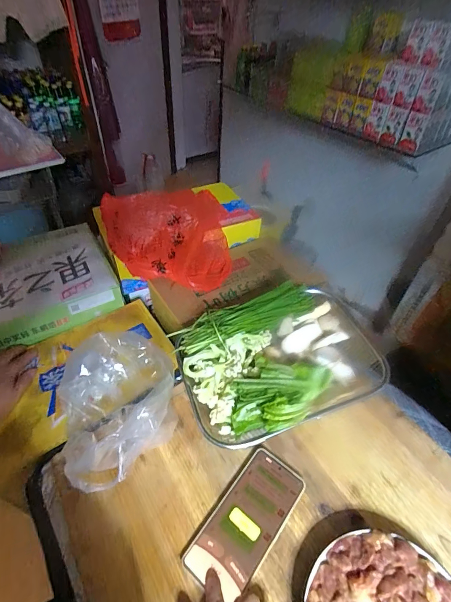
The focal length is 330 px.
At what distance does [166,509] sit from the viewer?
429 millimetres

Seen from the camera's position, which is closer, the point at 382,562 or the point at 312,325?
the point at 382,562

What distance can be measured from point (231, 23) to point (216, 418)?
178.8 centimetres

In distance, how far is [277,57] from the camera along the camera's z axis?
1362mm

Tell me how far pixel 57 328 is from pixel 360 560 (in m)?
0.59

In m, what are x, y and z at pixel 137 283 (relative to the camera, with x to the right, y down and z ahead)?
(-0.196, -0.040, 0.729)

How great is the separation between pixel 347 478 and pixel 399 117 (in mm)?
1094

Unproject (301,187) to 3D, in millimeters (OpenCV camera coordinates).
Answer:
(414, -618, 1789)

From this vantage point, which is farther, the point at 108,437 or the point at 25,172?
the point at 25,172

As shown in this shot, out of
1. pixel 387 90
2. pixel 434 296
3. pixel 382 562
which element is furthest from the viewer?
pixel 434 296

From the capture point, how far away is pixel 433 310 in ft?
4.45

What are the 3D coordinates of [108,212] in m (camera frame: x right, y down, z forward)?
(-0.244, -0.185, 0.688)

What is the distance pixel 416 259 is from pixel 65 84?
2027 millimetres

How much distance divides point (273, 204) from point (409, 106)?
38.61 inches

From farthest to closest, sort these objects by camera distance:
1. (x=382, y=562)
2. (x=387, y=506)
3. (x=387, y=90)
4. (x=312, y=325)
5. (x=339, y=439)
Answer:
(x=387, y=90) > (x=312, y=325) > (x=339, y=439) > (x=387, y=506) > (x=382, y=562)

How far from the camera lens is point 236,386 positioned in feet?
1.52

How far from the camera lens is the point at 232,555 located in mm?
386

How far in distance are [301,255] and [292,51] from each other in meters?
0.96

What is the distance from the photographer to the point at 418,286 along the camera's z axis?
1339 mm

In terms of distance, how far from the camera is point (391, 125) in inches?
42.41

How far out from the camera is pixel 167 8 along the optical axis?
170.6 centimetres

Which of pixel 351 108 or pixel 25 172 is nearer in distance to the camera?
pixel 351 108

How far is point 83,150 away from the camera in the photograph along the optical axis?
6.453ft
